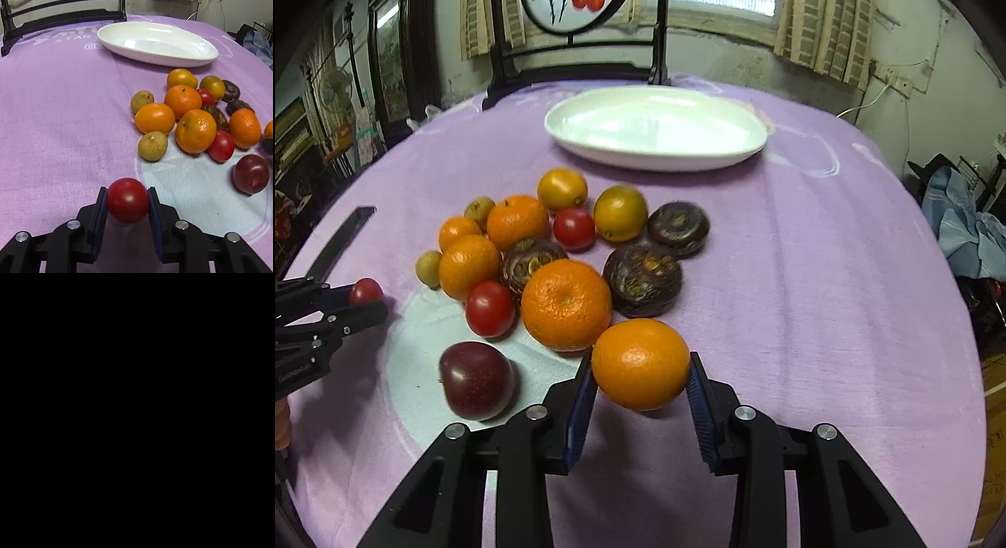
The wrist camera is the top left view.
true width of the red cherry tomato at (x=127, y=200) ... 2.6 cm
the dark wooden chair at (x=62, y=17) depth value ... 35.9 cm
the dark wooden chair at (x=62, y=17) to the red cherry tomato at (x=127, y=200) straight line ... 52.2 cm
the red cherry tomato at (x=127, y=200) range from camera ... 9.8 cm
